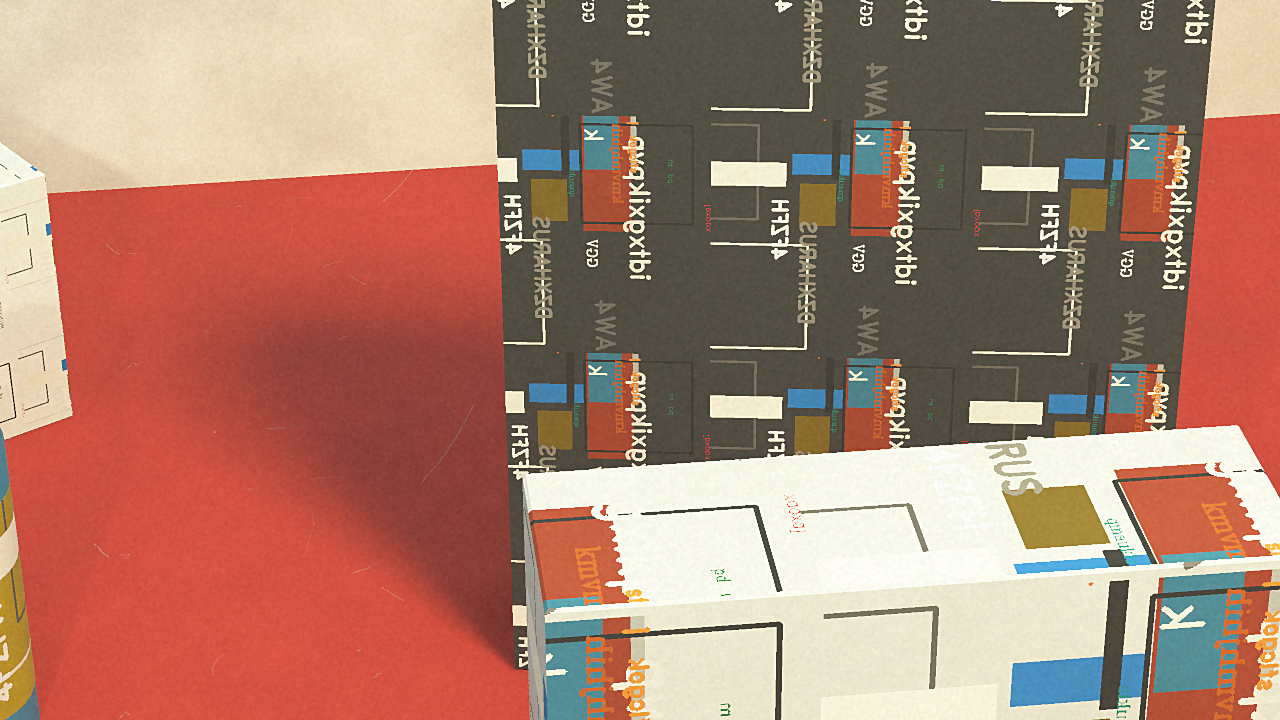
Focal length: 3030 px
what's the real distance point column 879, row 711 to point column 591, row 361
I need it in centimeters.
26.7 centimetres.
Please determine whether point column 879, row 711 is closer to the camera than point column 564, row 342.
Yes.
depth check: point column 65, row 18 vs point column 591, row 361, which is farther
Point column 65, row 18.
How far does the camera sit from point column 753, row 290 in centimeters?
91.1 centimetres.
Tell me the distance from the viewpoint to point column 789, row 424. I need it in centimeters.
93.3 centimetres.
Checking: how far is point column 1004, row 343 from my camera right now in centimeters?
91.5 centimetres.
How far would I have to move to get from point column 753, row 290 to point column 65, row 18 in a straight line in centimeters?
45.4 centimetres.
